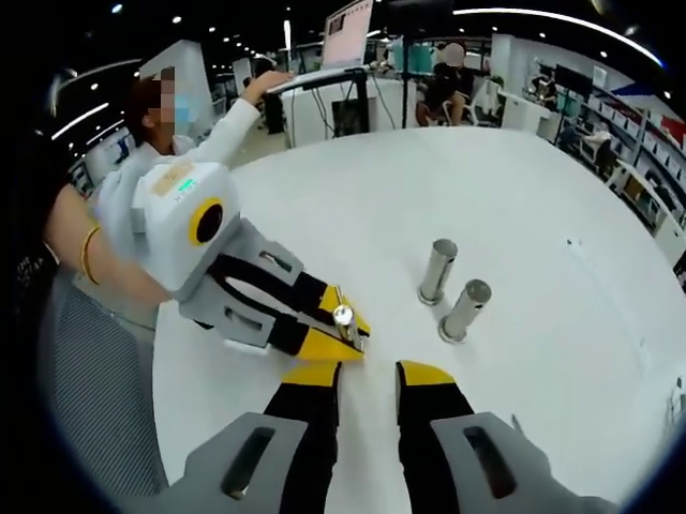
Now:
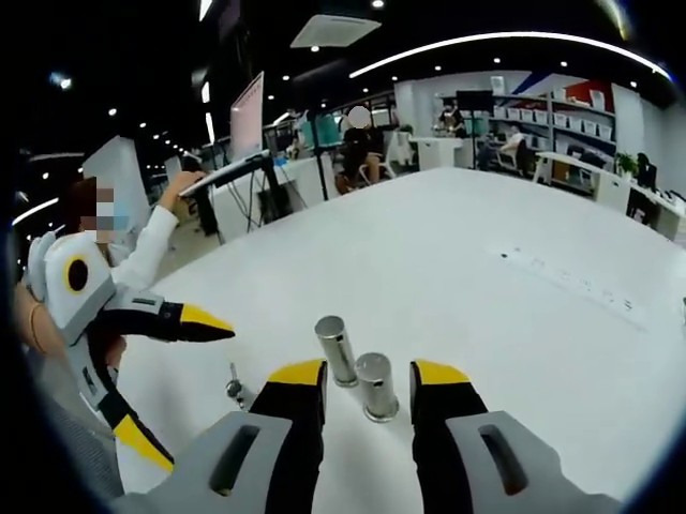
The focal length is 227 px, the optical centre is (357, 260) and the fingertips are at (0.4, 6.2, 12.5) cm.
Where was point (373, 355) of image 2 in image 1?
[479, 282]
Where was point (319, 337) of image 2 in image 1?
[433, 254]
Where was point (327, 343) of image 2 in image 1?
[436, 260]
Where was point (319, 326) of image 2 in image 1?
[438, 244]
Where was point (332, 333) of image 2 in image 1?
[447, 254]
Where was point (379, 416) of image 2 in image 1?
[451, 336]
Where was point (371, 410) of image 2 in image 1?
[446, 330]
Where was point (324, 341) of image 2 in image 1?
[436, 257]
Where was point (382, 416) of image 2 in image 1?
[453, 337]
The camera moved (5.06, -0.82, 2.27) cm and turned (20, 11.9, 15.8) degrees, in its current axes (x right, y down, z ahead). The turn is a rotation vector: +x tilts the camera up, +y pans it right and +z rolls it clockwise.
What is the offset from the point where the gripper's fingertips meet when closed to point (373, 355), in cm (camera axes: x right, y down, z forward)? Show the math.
In image 1: (479, 282)
Lens distortion: too large to triangulate
Depth by eye ≈ 11.6 cm
Right of the camera ≈ 0.9 cm
Down from the camera ≈ 5.2 cm
Offset = (right, down, depth) - fingertips = (0.9, 5.2, 11.6) - (0.4, 6.2, 12.5) = (0.5, -1.0, -0.9) cm
Is that point where the fingertips would close? maybe
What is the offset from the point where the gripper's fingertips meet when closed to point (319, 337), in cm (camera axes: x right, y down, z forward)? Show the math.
In image 1: (433, 254)
Lens distortion: small
With the camera's turn undone = (433, 254) rotated by (-20, -11.9, -15.8) degrees = (392, 319)
Parallax in x = 392 - 319 = 73 px
Pixels from centre = 392 - 357 = 35 px
Depth = (focal length · move right - pixels from centre · move ahead) / parallax = (227 · 5.06 - 35 · 2.27) / 73 = (1148.62 - 79.45) / 73 = 1069.17 / 73 = 14.6 cm
Right of the camera ≈ -2.6 cm
Down from the camera ≈ 5.3 cm
Offset = (right, down, depth) - fingertips = (-2.6, 5.3, 14.6) - (0.4, 6.2, 12.5) = (-3.0, -0.9, 2.1) cm
Is that point where the fingertips would close? no
